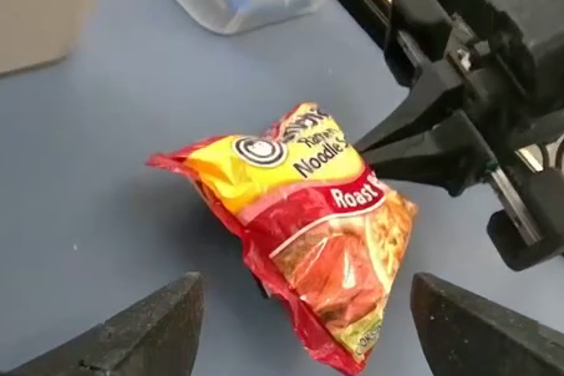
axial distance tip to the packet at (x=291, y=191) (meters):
0.06
